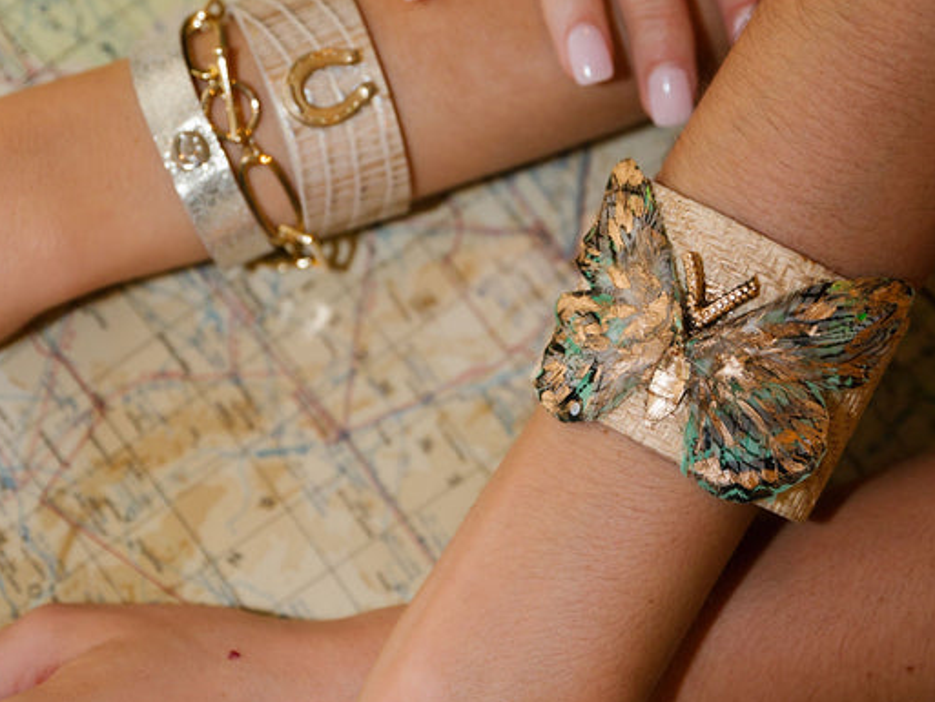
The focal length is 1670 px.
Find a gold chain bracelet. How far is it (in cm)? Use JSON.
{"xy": [243, 148], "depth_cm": 35.8}
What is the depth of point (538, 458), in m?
0.321
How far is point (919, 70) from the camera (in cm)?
30.0
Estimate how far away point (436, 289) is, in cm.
40.3
